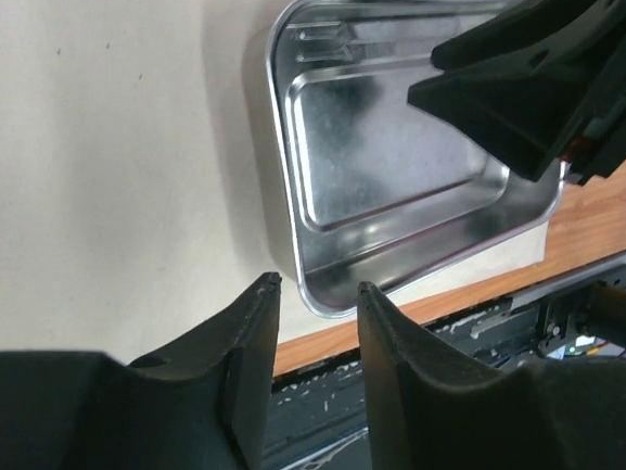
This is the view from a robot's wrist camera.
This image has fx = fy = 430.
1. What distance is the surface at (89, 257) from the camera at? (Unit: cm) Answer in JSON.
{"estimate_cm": 19.7}
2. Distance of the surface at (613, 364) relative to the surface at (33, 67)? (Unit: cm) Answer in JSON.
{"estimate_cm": 20.7}
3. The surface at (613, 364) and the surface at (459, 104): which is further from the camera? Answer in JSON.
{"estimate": "surface at (459, 104)"}
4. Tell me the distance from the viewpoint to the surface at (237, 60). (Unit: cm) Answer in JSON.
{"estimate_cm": 21.0}
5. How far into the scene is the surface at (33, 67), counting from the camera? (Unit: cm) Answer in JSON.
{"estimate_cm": 16.9}
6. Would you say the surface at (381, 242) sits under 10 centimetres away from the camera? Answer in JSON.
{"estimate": false}
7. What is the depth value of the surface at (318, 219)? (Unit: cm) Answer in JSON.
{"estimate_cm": 26.1}
